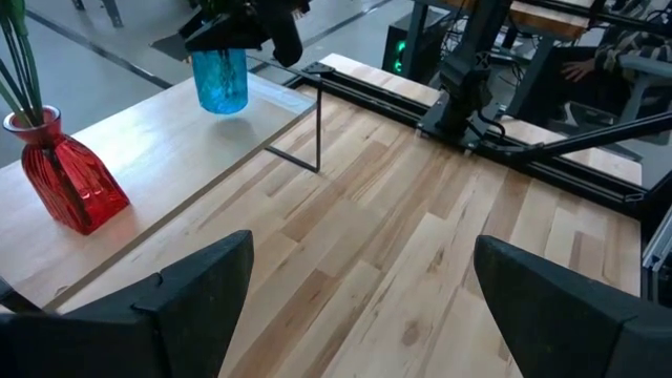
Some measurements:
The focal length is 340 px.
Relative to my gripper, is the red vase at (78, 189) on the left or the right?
Left.

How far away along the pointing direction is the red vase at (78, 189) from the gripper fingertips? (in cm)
18.7 cm.

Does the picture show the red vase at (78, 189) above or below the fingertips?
Above.

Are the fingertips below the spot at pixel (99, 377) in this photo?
No.

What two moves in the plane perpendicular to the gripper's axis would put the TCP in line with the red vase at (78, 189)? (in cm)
Left 24.4 cm, down 4.6 cm.

